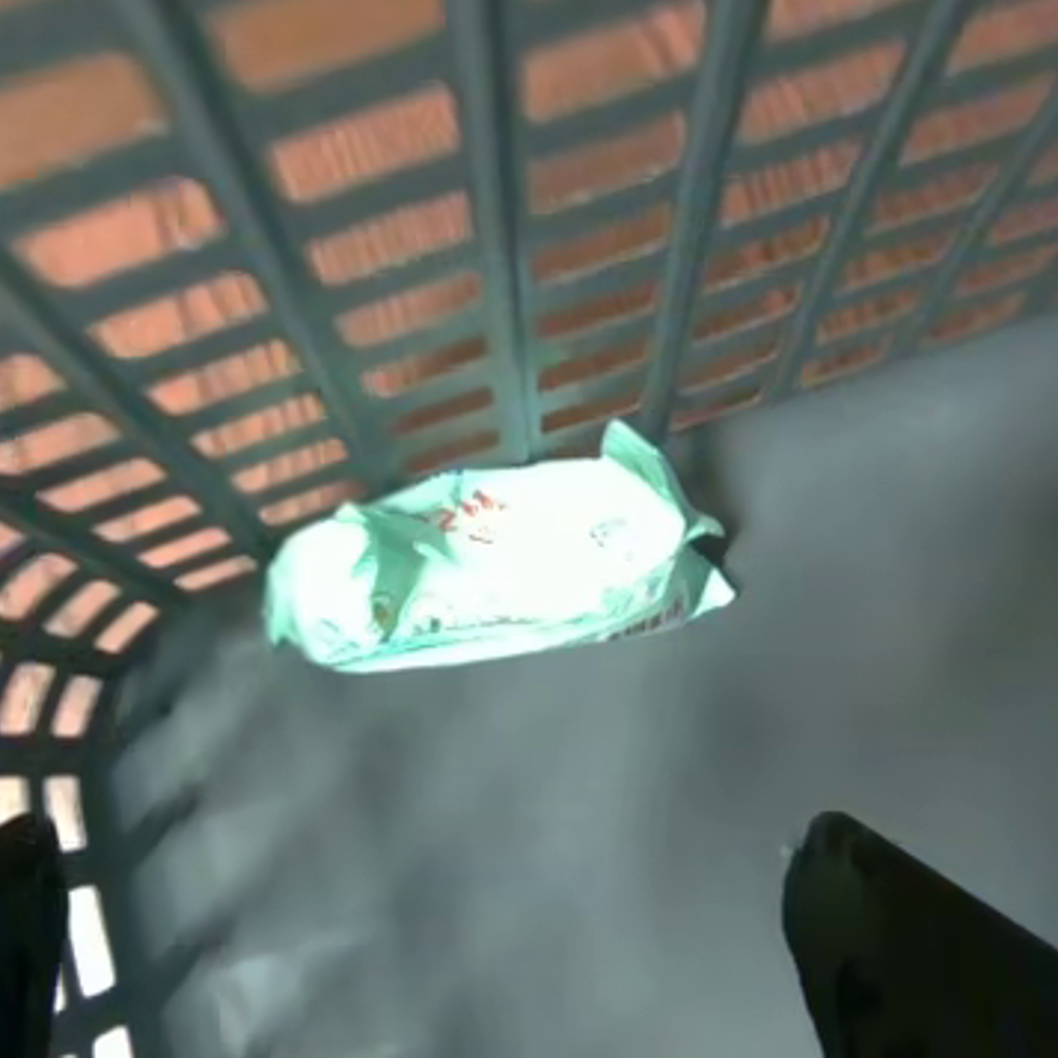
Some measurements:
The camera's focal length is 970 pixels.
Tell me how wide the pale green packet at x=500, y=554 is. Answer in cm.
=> about 4.9 centimetres
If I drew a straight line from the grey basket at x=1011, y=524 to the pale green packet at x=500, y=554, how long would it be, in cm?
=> about 14.6 centimetres
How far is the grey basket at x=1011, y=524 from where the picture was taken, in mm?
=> about 264 millimetres
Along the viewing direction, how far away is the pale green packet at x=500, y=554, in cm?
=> about 23.9 centimetres
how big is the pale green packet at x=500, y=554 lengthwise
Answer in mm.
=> about 113 millimetres
